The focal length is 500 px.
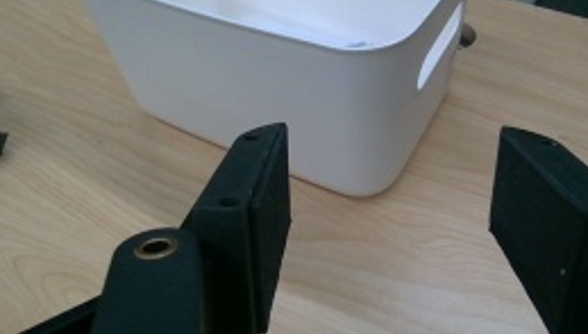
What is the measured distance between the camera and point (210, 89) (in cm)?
34.0

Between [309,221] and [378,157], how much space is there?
0.075m

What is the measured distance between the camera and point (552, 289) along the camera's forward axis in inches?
3.04

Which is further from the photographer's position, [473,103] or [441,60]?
[473,103]

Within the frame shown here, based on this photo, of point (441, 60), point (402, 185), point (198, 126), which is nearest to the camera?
point (441, 60)

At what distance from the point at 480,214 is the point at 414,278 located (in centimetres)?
7.0

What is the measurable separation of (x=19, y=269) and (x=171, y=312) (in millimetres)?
360

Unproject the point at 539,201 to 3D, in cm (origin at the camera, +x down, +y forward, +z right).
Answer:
(0.6, 8.1, 4.2)

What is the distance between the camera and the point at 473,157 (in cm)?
37.4

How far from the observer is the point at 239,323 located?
0.081 m

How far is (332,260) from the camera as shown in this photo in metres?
0.338

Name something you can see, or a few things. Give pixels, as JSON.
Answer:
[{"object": "bin", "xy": [291, 35]}]

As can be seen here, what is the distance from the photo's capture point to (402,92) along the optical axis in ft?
0.919

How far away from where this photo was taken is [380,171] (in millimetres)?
334

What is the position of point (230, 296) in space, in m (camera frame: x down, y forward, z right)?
(0.020, 0.079, -0.010)

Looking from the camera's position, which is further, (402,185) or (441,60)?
(402,185)

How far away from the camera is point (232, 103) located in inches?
13.32

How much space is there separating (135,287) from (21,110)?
478mm
